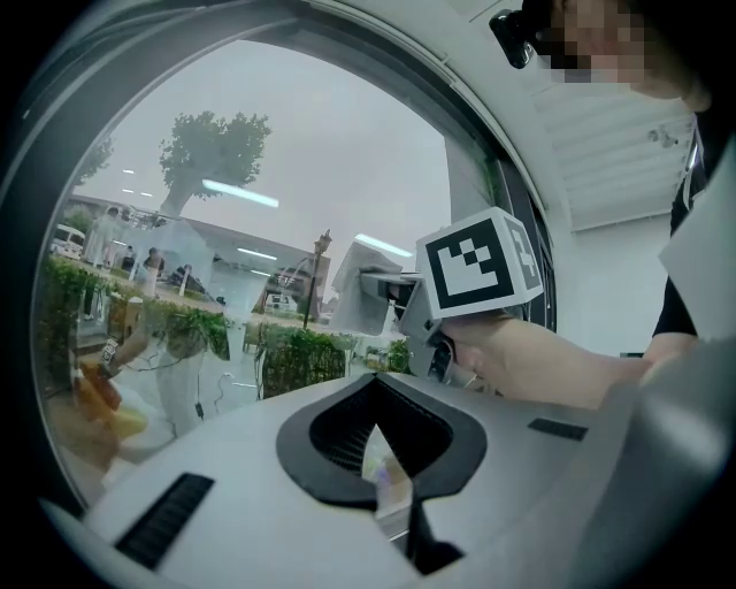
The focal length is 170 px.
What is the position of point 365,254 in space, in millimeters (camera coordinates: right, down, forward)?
(-7, -50, 233)

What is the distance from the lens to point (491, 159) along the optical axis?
978 millimetres

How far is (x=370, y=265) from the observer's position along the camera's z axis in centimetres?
22.9

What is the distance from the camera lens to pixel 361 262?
229mm

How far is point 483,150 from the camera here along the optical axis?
96.8 centimetres

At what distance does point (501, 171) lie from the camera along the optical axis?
0.920 metres

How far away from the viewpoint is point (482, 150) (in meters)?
0.974

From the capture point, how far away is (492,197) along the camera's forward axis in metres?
0.962

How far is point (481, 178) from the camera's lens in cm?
100.7

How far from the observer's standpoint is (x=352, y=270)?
22.3 cm
